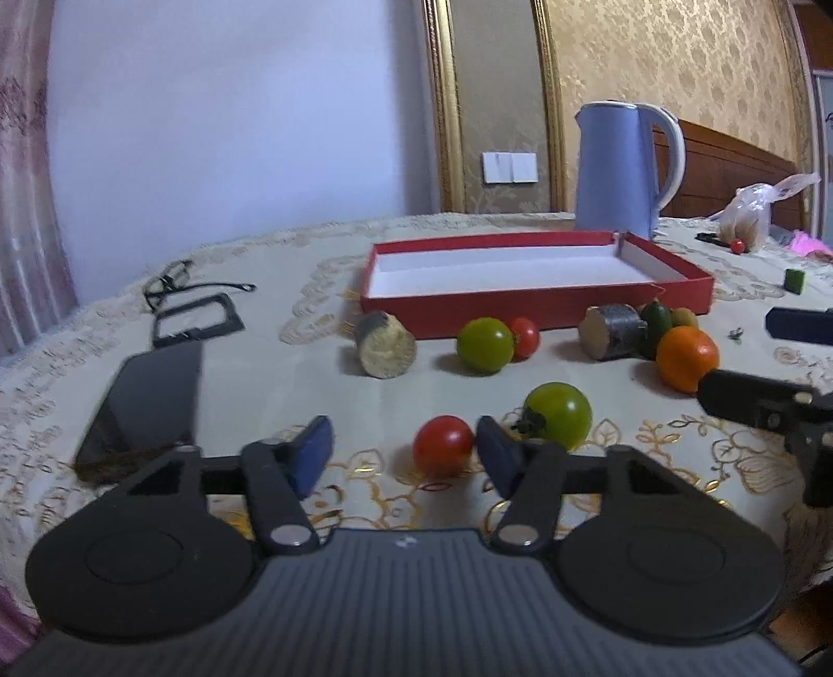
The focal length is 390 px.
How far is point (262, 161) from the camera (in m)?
0.967
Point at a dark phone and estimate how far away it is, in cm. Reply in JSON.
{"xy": [146, 414], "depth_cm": 19.1}
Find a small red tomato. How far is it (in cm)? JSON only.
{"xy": [443, 442], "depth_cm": 15.4}
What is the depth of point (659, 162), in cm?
105.1
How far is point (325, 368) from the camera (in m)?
0.254
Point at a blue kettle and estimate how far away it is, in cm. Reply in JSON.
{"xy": [617, 193], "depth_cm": 51.8}
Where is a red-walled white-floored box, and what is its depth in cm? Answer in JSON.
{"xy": [441, 283], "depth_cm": 39.1}
